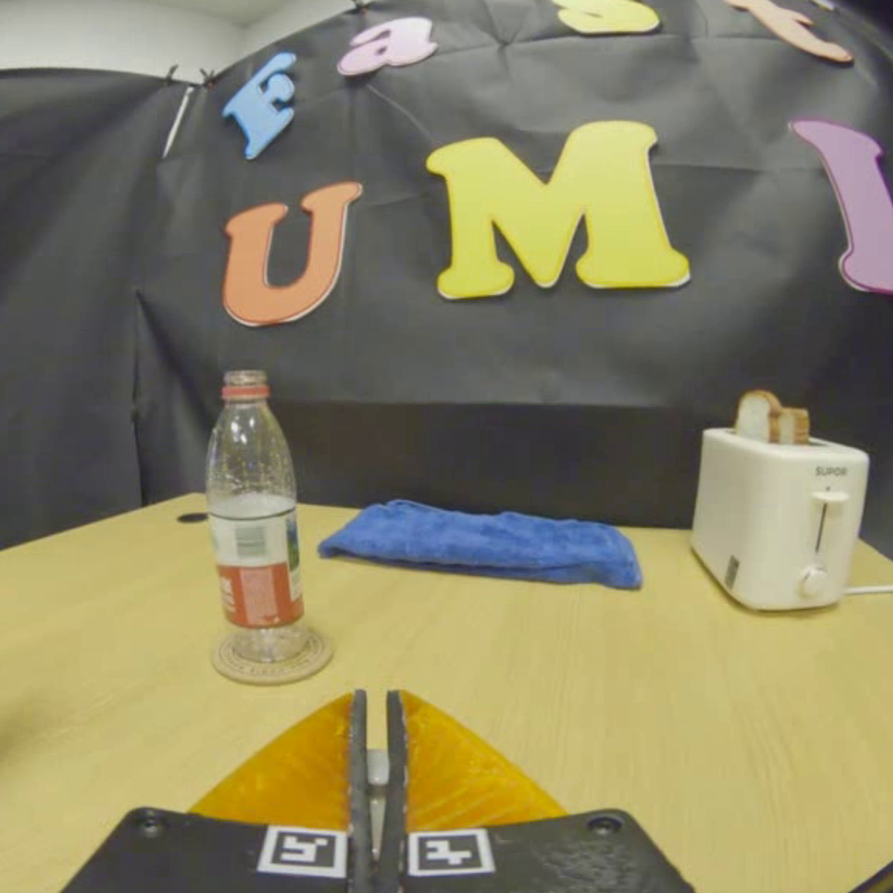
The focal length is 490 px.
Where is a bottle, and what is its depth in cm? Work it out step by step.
Location: (252, 480)
Endpoints: (210, 520), (295, 514)
Apparent span = √((295 - 210)² + (520 - 514)²) = 85 px
True span ≈ 5.5 cm
Distance = focal length × true span / apparent span = 490 × 5.5 / 85 = 31.7 cm
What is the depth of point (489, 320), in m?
0.659
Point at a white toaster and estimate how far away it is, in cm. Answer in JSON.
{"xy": [777, 516], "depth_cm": 32.0}
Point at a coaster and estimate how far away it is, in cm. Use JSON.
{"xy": [246, 671], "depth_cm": 31.0}
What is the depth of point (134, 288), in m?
0.989
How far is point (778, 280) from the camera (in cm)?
41.7
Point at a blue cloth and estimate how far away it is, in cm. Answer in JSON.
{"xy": [522, 547], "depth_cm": 52.7}
